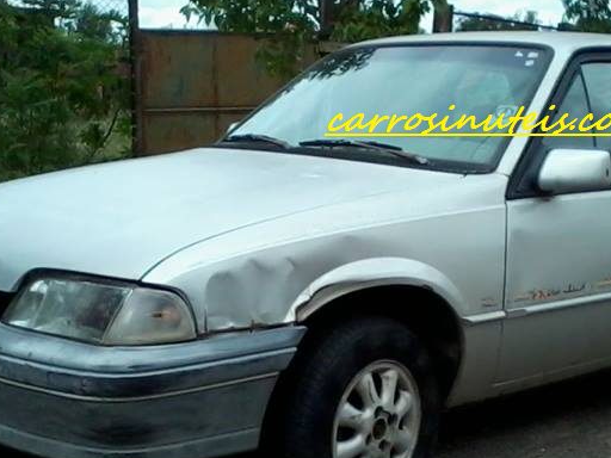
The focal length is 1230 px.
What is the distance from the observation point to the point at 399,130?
457 centimetres

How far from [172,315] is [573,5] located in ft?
41.6

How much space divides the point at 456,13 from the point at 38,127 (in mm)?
3959

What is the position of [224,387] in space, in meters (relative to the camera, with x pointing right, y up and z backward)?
(-0.23, -0.44, -3.46)

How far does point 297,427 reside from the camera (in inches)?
144

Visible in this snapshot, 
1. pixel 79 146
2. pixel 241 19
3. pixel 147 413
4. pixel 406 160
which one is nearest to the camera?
pixel 147 413

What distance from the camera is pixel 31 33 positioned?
1028 cm

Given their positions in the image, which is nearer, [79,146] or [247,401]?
[247,401]

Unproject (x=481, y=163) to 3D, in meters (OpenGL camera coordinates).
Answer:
(0.61, 0.23, -4.26)

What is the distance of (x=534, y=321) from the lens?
14.1 feet

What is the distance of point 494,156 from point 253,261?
3.81ft

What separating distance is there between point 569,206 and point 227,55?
7.10 metres

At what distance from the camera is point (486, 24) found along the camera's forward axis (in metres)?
12.2

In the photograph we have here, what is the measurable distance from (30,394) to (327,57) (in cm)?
249

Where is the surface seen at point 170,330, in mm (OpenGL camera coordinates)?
(-376, -283, -3421)

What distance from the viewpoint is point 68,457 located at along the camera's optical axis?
11.3 feet

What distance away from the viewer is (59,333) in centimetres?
351

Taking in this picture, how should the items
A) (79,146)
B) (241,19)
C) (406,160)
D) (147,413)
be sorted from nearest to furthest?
(147,413), (406,160), (241,19), (79,146)

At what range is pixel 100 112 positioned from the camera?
10.6 meters

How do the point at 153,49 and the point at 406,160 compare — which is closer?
the point at 406,160

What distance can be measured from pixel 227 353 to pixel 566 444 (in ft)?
6.00

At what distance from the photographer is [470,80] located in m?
4.64
